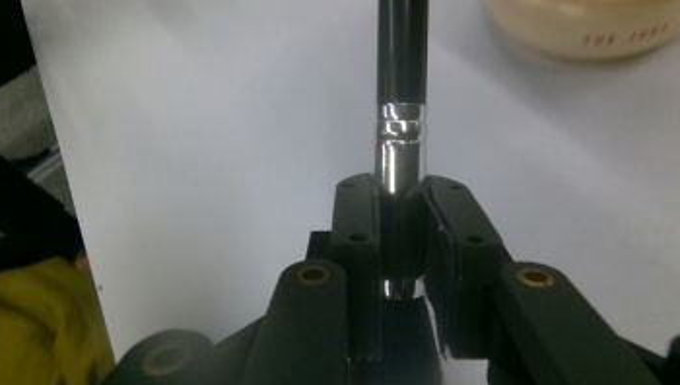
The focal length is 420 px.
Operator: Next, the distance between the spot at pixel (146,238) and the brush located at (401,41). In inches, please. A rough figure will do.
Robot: 7 in
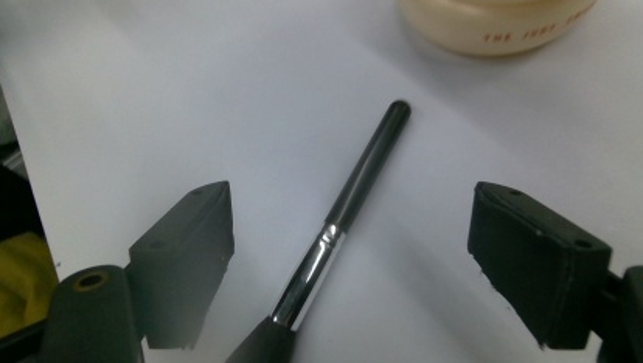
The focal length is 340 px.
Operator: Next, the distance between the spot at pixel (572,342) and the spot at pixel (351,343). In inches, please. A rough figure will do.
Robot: 4 in
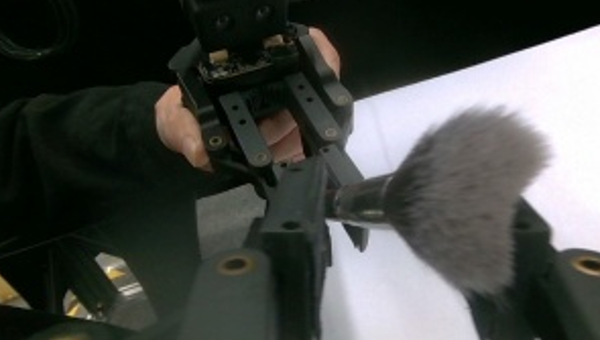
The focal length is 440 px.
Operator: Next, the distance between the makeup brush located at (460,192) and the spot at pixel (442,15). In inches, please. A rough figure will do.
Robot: 32 in
